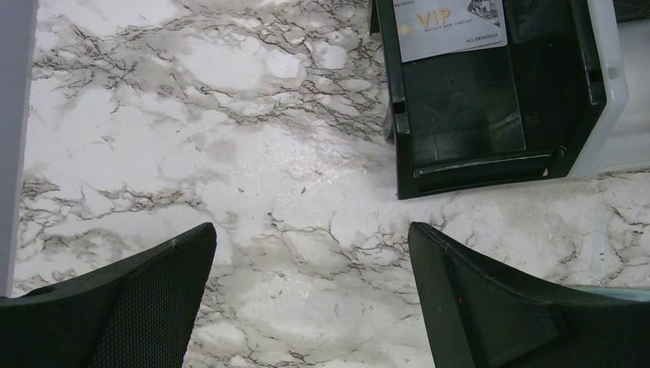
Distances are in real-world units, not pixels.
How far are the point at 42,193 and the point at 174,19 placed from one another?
0.677 ft

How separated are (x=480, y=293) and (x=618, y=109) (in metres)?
0.185

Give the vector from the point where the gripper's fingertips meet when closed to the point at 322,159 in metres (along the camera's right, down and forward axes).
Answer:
(0.002, -0.043, 0.135)

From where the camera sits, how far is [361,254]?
278 millimetres

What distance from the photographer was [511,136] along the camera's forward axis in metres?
0.265

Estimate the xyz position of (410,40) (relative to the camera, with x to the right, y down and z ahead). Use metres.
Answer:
(0.068, -0.122, 0.272)

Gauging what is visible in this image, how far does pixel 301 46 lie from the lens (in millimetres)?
289

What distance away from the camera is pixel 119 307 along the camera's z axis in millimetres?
79

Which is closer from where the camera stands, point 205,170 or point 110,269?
point 110,269

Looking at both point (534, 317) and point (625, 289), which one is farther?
point (625, 289)

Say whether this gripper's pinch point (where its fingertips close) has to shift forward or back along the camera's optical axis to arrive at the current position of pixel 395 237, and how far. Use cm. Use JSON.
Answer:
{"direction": "forward", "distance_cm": 12.6}

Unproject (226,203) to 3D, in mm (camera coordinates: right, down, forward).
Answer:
(-89, 13, 292)

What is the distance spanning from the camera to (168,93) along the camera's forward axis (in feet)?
0.987

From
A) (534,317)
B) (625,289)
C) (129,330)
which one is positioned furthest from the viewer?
(625,289)

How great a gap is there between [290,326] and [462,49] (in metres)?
0.272

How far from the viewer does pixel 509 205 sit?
266 millimetres

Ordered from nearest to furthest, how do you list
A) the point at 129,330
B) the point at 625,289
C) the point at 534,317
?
the point at 534,317, the point at 129,330, the point at 625,289

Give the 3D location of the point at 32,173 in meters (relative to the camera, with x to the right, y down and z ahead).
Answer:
(-0.282, -0.014, 0.314)

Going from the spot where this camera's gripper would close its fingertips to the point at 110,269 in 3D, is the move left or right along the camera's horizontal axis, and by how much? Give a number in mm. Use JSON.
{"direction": "left", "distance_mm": 53}

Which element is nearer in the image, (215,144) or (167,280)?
(167,280)

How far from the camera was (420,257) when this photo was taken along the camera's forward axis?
13.4 centimetres

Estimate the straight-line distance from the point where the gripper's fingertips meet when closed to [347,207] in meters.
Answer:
0.133

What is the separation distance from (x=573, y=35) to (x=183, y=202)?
312 millimetres

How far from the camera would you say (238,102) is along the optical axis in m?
0.294

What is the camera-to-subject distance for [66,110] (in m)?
0.312

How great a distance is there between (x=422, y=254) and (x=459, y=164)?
12.0 cm

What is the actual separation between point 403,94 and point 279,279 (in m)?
0.182
